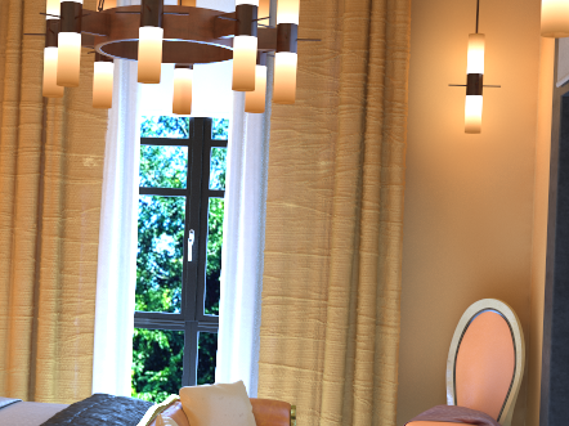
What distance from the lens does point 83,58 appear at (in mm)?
6430

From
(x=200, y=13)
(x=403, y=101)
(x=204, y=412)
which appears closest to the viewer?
(x=200, y=13)

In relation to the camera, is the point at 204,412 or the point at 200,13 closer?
the point at 200,13

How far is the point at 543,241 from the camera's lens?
6153 millimetres

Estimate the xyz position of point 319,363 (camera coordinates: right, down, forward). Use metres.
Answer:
(0.19, 0.83, 6.35)

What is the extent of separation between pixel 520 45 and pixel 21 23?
281 centimetres

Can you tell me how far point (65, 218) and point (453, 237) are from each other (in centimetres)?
219

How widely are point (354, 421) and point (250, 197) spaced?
53.2 inches

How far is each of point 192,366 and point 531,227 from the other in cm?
209

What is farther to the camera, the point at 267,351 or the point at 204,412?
the point at 267,351

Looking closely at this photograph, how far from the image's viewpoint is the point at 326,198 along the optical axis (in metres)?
6.37

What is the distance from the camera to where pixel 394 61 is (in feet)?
20.8

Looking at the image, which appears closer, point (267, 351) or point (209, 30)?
point (209, 30)

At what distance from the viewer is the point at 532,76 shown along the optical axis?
256 inches

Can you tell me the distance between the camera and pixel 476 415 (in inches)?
235

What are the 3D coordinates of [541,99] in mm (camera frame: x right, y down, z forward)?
(1392, -617, 6420)

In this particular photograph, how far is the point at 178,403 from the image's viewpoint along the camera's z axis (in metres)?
5.50

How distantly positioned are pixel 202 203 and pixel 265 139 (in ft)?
2.00

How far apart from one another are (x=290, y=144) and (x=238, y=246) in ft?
2.09

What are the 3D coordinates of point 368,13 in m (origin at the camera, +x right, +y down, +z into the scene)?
(0.46, -1.09, 6.35)

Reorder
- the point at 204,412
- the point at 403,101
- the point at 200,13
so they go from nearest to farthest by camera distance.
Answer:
the point at 200,13 → the point at 204,412 → the point at 403,101

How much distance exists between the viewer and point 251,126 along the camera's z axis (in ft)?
20.9

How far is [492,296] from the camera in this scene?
21.2 ft
